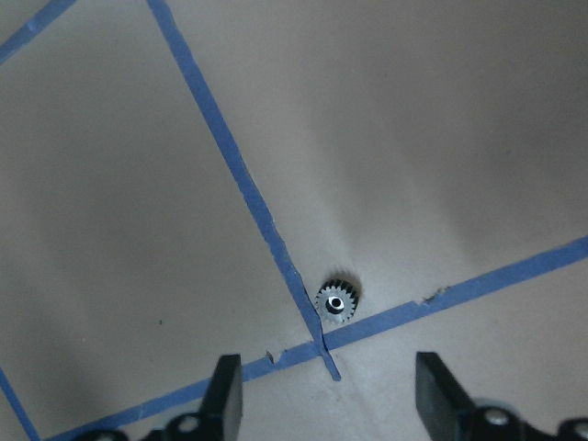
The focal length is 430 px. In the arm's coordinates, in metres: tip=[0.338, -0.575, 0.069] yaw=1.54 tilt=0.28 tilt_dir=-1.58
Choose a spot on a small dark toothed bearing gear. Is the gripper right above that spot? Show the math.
Small dark toothed bearing gear: at (335, 302)
Going straight down, the gripper lands at: (356, 310)
Gap right in the picture ≈ -0.011 m
Gap up in the picture ≈ 0.004 m
Picture right, in the arm's axes = (cos(yaw), sin(yaw)) = (cos(1.54), sin(1.54)) = (0.031, 1.000)
Picture up, in the arm's axes = (-sin(yaw), cos(yaw)) = (-1.000, 0.031)
Move = gap right × picture right + gap up × picture up = -0.011 × (0.031, 1.000) + 0.004 × (-1.000, 0.031) = (-0.004, -0.011) m
Target = tip + move = (0.338, -0.575) + (-0.004, -0.011) = (0.334, -0.586) m
Length of the move = √((-0.004)² + (-0.011)²) = 0.012 m
Lined up (within 0.02 m)? 0.012 < 0.02, so yes
